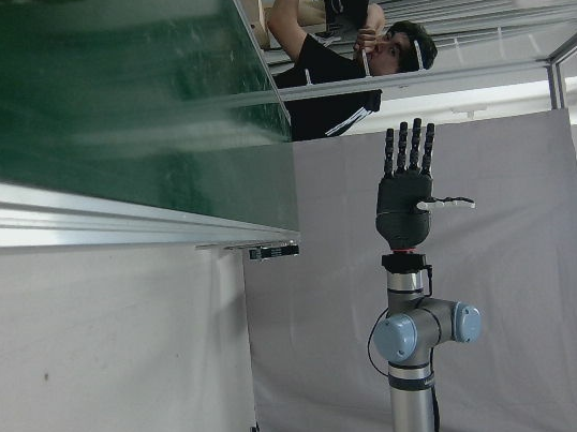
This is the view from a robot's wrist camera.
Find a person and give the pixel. x=342, y=65
